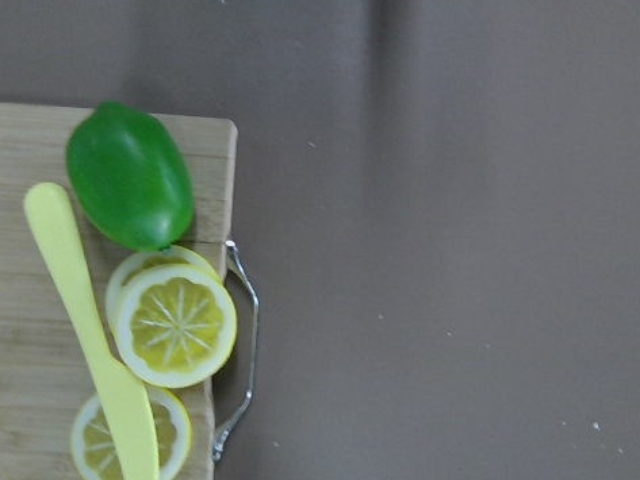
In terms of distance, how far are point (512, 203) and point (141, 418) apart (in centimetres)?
22.5

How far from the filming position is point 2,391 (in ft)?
1.06

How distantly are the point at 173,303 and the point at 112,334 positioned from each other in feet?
0.12

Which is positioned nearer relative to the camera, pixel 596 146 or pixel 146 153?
pixel 146 153

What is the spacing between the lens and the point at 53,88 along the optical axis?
34.6cm

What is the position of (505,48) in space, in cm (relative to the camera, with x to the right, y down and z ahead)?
(10.4, -10.7, 34.8)

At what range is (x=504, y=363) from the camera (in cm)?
33.9

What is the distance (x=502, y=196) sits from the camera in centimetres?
34.4

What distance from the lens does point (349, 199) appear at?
0.34 meters

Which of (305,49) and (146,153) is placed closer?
(146,153)

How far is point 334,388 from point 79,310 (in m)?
0.14

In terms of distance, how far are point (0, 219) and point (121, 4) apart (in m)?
0.13

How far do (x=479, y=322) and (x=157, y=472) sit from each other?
185mm

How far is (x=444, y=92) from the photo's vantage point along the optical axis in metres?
0.35

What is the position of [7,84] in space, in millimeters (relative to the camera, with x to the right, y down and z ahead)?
(-165, -82, 345)

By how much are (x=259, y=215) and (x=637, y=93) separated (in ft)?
0.73

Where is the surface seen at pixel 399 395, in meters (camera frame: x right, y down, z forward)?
(0.044, 0.085, 0.338)

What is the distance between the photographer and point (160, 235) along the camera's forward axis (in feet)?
0.95

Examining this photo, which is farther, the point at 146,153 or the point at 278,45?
the point at 278,45

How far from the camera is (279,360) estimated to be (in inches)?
13.34

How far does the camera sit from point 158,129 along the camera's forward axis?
0.29 meters
